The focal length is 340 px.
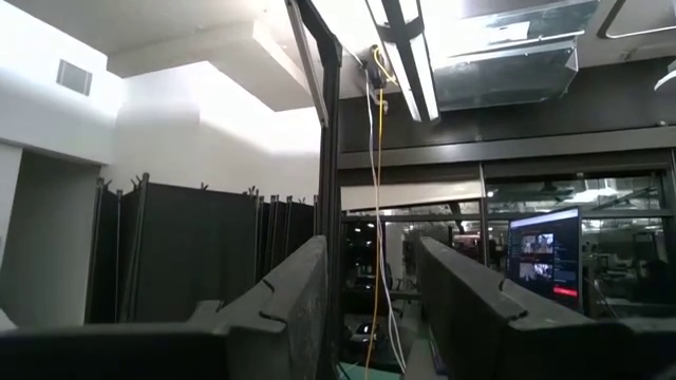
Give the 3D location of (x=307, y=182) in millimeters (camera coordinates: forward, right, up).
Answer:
(3988, -417, 112)

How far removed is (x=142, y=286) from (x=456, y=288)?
8.269ft

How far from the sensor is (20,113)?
293.7 centimetres

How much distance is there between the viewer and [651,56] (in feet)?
10.825

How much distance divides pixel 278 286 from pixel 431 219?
159.95 inches

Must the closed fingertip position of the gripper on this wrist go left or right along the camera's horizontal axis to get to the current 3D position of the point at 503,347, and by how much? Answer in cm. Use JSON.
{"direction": "right", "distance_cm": 1.7}

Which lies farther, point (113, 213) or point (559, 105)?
point (559, 105)

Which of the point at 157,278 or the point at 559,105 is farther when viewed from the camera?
the point at 559,105

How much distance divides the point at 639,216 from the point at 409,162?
225.9 cm

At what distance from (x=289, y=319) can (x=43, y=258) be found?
428.1 centimetres

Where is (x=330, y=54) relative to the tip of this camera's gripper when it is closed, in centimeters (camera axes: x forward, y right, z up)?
(82.2, -4.8, 39.3)

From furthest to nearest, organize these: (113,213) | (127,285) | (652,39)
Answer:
(652,39) > (113,213) > (127,285)

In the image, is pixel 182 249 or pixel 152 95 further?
pixel 152 95

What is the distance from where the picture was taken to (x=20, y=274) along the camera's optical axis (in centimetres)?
309.7

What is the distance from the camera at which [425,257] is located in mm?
96

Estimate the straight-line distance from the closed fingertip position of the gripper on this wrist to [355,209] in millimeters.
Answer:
3627

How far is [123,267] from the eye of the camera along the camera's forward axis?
235.3 cm

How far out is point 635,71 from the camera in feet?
11.022

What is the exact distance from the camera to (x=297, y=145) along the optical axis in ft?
13.040

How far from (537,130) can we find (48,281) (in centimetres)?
500.1

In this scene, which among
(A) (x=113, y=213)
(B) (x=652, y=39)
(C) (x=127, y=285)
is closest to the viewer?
(C) (x=127, y=285)

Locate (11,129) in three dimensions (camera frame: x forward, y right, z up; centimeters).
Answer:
(288.4, -283.0, 53.1)

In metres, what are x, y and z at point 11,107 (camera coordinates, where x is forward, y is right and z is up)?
(2.896, -2.840, 0.722)

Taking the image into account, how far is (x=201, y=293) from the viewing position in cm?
238.3

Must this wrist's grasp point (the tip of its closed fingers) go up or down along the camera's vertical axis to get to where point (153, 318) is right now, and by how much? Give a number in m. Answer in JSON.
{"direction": "down", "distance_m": 0.783}

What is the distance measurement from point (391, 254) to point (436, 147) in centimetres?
136.3

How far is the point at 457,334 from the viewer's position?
0.254 ft
